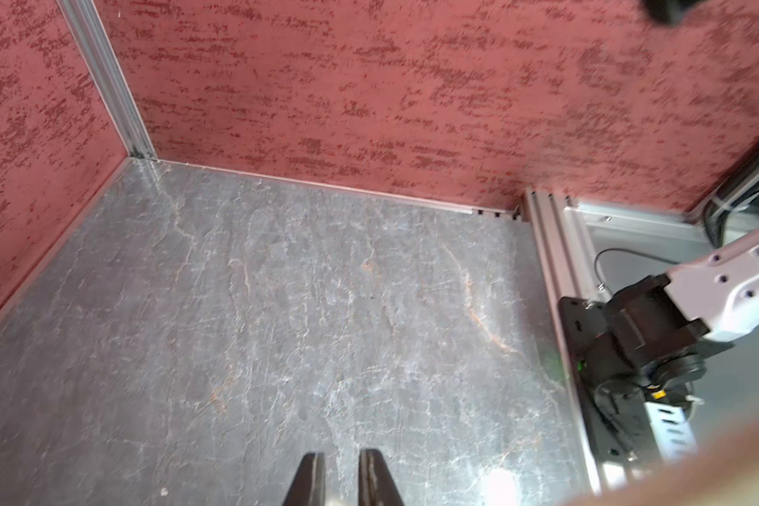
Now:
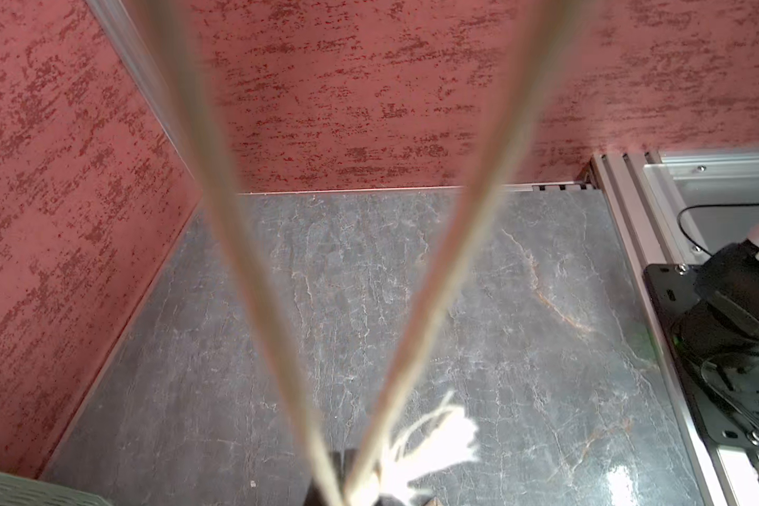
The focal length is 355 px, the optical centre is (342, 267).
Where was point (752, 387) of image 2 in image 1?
[631, 412]
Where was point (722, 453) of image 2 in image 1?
[606, 467]
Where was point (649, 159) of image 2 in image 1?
[569, 203]
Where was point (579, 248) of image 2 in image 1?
[508, 273]
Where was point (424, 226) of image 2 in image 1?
[372, 231]
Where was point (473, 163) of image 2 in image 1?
[422, 177]
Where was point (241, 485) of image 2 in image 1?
[149, 493]
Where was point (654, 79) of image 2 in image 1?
[584, 134]
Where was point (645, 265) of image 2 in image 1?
[559, 296]
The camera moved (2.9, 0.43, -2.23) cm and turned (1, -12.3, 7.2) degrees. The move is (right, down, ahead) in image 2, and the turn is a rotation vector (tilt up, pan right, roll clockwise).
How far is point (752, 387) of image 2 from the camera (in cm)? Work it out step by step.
Match in image 1: (631, 412)
Lens distortion: small, but non-square pixels can throw off triangulation
Estimated depth ≈ 33.3 cm
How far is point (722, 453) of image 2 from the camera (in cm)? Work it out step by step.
Match in image 1: (606, 467)
Lens distortion: small, but non-square pixels can throw off triangulation
Estimated depth ≈ 33.0 cm
